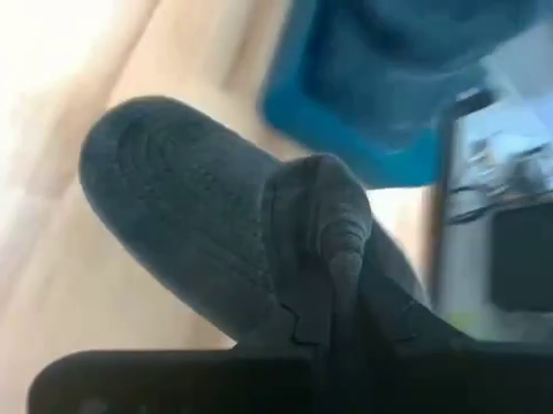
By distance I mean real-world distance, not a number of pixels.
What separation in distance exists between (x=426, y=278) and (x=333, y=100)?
0.256 meters

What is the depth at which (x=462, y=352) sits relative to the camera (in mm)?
41

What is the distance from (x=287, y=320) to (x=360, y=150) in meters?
0.286

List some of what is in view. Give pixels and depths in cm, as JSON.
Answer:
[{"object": "hat", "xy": [325, 248], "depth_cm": 10.4}]

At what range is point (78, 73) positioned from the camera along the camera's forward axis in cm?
25.8

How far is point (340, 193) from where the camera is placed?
0.118 m

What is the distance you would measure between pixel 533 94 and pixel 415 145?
2864mm

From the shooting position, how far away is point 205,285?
0.435 feet

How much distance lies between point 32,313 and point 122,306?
1.93 inches

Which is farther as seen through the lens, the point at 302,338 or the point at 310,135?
the point at 310,135

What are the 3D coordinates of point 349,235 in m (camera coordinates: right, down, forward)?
(0.021, 0.008, 0.105)

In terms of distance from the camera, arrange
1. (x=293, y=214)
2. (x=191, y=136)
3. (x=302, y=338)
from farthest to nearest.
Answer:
1. (x=191, y=136)
2. (x=293, y=214)
3. (x=302, y=338)

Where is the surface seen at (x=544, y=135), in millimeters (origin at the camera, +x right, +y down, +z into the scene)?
(1996, -536, 2642)

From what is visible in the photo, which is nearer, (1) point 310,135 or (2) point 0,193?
(2) point 0,193

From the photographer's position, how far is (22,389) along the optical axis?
0.710ft

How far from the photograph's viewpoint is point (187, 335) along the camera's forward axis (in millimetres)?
273

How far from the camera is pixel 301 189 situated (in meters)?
0.129

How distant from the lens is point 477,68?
13.53 inches
